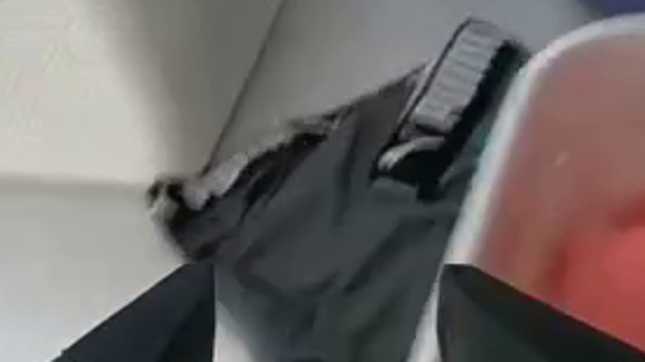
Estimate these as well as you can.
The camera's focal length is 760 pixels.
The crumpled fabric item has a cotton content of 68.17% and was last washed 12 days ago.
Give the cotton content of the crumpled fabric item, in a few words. 68.17% cotton
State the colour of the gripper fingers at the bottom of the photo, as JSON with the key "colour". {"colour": "black"}
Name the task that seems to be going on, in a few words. Picking up or handling a garment
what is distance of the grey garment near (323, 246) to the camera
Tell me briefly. Its depth is about 0.405 m.
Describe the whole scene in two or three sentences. A crumpled dark grey garment with a lighter ribbed band lies on a pale surface. On the right is part of a white-rimmed object that looks like a container, with red and pink tones inside its rim. Two dark gripper fingers reach in from the bottom of the view.
